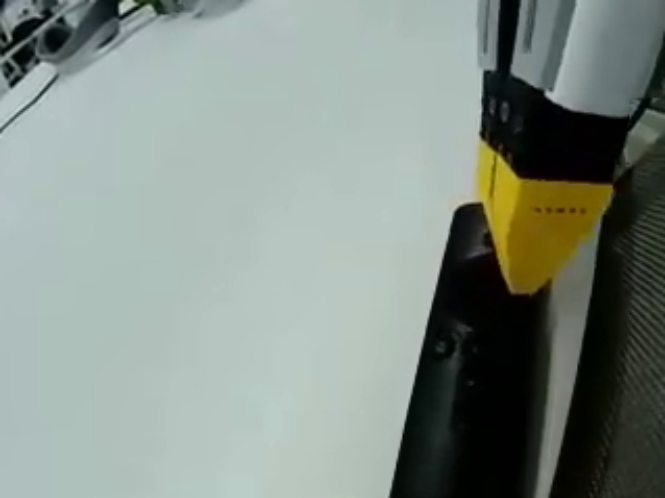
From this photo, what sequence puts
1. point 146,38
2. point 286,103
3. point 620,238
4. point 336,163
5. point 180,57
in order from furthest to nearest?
point 146,38, point 180,57, point 286,103, point 336,163, point 620,238

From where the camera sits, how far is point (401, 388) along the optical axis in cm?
14.5

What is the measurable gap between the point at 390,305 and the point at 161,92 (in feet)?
1.052

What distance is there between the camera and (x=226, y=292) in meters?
0.193

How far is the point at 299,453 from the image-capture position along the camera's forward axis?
0.140 metres

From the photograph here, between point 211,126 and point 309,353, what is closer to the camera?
point 309,353

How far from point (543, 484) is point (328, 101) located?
24.6 centimetres

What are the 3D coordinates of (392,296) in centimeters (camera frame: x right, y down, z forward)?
(2.3, 1.9, 16.9)

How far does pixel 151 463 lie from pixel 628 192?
0.776ft

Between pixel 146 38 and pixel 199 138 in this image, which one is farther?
pixel 146 38

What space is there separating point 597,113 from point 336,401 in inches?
4.80

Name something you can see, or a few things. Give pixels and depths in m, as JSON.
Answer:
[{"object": "white desk", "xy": [159, 307], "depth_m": 0.200}, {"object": "black remote control", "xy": [461, 432], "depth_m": 0.114}]

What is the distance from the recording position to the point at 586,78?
0.066 m

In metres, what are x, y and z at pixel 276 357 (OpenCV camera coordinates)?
(-0.023, 0.041, 0.166)

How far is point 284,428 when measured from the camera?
0.147 meters

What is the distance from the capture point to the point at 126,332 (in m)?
0.197

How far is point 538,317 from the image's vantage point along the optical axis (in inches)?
5.64

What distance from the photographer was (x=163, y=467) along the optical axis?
0.487ft
